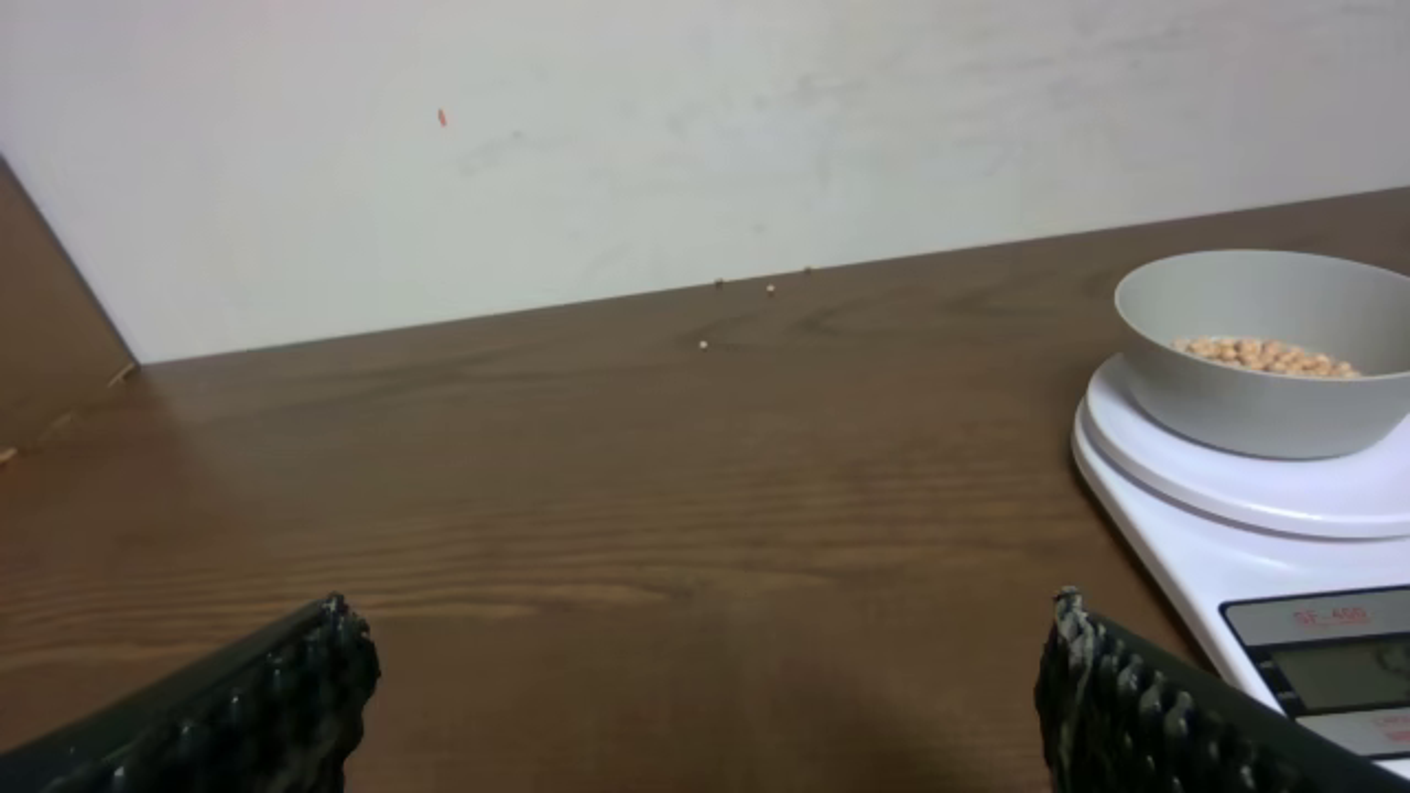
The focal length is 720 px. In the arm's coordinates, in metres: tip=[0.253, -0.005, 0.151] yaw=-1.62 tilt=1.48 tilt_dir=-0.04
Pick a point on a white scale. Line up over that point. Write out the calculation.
White scale: pixel (1300, 529)
Going straight down, the gripper lands: below the picture
Offset right in the picture ≈ 0.203 m
Offset up in the picture ≈ 0.135 m
Picture right, in the arm's axes = (cos(yaw), sin(yaw)) = (cos(-1.62), sin(-1.62)) = (-0.049, -0.999)
Picture up, in the arm's axes = (-sin(yaw), cos(yaw)) = (0.999, -0.049)
Move = offset right × picture right + offset up × picture up = 0.203 × (-0.049, -0.999) + 0.135 × (0.999, -0.049) = (0.125, -0.209) m
Goal = tip + move = (0.253, -0.005) + (0.125, -0.209) = (0.378, -0.214) m
Length of the move = √(0.125² + (-0.209)²) = 0.244 m
Already lined up (within 0.02 m)? 0.244 ≥ 0.02, so no
